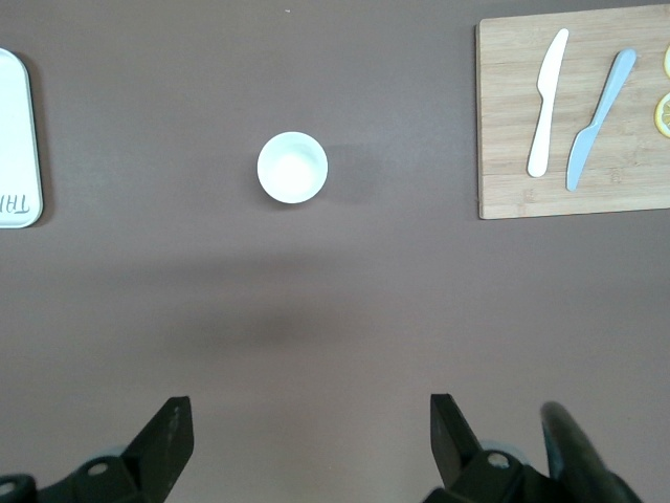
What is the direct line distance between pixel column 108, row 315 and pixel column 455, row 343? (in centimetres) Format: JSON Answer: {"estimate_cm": 47.4}
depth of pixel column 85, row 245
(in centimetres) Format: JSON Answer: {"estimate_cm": 53.5}
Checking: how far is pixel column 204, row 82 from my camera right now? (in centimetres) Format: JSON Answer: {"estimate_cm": 50.3}
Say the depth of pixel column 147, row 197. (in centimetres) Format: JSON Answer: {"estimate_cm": 52.5}
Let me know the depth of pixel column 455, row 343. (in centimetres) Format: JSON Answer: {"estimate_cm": 54.8}
